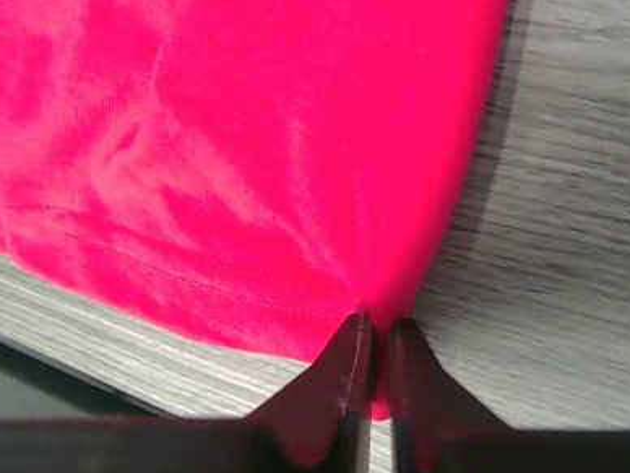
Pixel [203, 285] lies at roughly 174mm from the camera.
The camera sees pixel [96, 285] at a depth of 198mm.
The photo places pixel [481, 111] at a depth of 119mm.
